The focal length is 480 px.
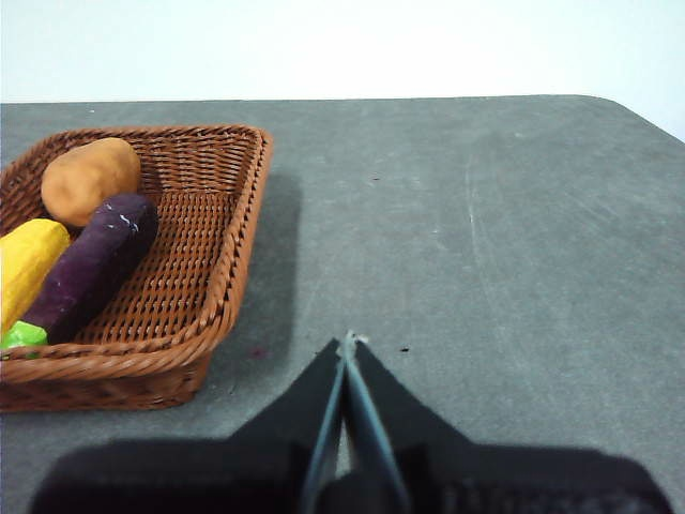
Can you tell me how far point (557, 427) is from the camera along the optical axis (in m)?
0.250

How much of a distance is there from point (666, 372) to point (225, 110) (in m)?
0.573

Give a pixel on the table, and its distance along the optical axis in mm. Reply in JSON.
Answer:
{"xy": [482, 237], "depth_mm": 396}

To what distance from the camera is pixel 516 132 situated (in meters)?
0.591

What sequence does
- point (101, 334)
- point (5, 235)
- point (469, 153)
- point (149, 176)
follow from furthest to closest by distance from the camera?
point (469, 153), point (149, 176), point (5, 235), point (101, 334)

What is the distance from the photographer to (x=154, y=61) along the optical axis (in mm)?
657

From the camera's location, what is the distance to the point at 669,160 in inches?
20.56

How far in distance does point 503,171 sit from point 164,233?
0.332m

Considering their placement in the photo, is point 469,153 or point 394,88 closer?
point 469,153

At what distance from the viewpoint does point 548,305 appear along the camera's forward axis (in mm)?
326

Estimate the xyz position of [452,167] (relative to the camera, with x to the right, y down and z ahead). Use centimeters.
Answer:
(10.6, -9.2, 50.6)

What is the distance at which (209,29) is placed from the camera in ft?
2.092

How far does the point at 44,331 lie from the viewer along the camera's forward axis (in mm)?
242

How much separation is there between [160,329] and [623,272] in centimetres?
32.4

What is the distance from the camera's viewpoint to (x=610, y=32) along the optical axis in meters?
0.659

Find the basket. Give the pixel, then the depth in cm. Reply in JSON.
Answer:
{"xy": [230, 269], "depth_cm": 26.1}

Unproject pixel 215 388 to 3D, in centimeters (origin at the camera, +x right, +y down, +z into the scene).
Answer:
(-7.5, 7.4, 26.9)

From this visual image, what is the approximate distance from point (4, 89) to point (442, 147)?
602 millimetres

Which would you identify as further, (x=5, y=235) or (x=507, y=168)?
(x=507, y=168)
